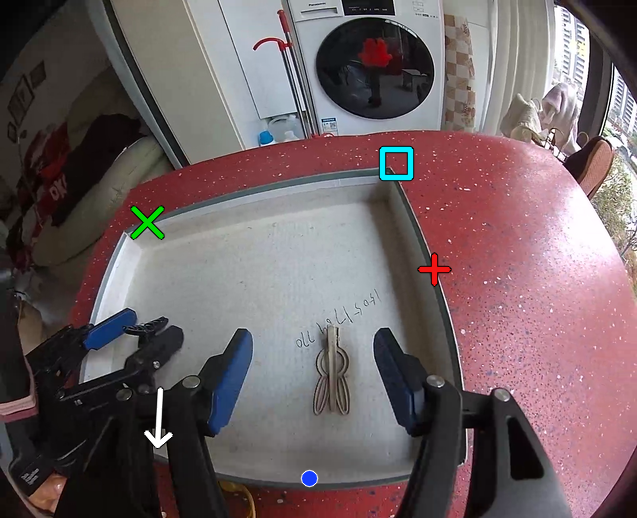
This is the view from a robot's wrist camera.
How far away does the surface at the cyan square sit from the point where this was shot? 9.4 in
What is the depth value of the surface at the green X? 8.5 in
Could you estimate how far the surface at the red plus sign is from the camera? 5.0 in
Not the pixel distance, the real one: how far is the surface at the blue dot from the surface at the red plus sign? 5.8 in
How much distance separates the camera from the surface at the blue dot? 4.3 in
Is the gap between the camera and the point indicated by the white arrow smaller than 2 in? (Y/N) N
